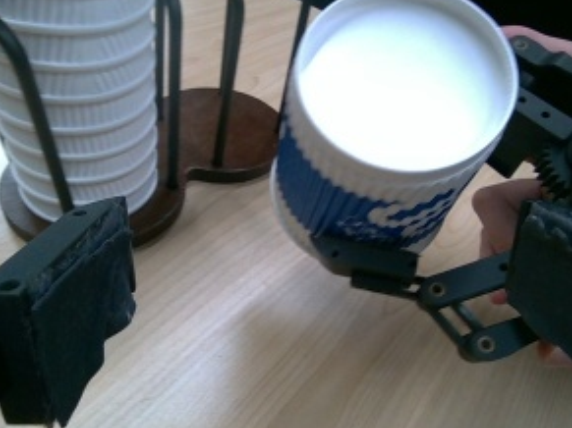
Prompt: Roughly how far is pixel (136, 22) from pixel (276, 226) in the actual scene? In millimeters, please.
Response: 145 millimeters.

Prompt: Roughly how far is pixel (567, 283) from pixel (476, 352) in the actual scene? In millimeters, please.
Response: 70 millimeters.

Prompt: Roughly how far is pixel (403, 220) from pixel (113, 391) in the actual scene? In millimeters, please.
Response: 148 millimeters.

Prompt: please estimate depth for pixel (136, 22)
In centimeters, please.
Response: 17.9 centimeters.

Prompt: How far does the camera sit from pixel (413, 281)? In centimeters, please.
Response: 15.2 centimeters.

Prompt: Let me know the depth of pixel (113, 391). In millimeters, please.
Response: 188 millimeters.

